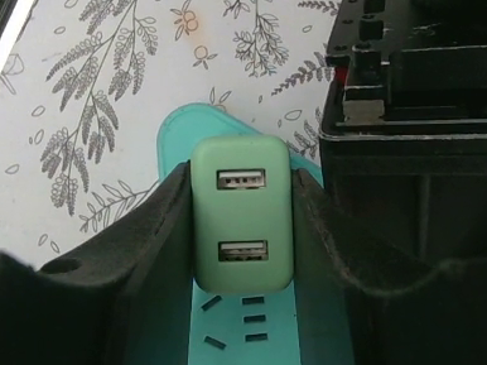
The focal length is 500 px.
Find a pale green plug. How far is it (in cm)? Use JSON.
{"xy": [242, 215], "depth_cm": 12.5}
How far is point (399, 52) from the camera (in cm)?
10.7
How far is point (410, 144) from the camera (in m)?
0.11
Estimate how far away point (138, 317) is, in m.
0.06
